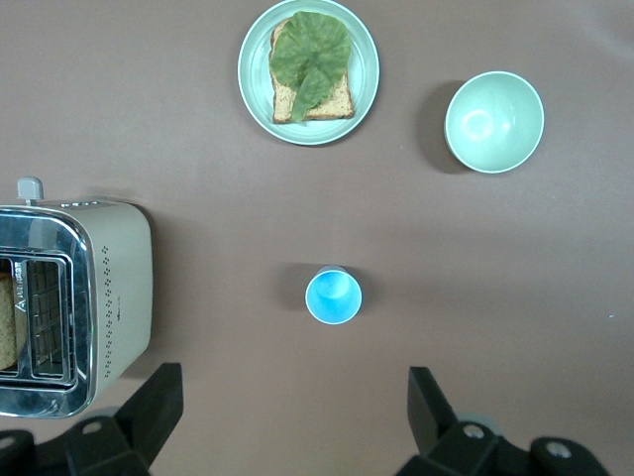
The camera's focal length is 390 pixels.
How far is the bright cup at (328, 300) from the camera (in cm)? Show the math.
Real size ≈ 8.3 cm
Edge pixels: (313, 316), (352, 277)
Size in the image = √((352 - 313)² + (316 - 277)²) = 55 px
Depth = focal length · real size / size in the image = 390 · 8.3 / 55 = 58.9 cm
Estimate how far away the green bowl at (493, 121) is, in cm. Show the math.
Real size ≈ 13.7 cm
Edge pixels: (494, 71), (494, 173)
Size in the image = 173 - 71 = 102 px
Depth = focal length · real size / size in the image = 390 · 13.7 / 102 = 52.4 cm
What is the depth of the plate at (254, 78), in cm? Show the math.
Real size ≈ 20.1 cm
Edge pixels: (238, 72), (378, 72)
Size in the image = 378 - 238 = 140 px
Depth = focal length · real size / size in the image = 390 · 20.1 / 140 = 56.0 cm
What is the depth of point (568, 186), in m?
0.589
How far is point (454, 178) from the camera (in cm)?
58.7
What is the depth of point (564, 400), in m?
0.644
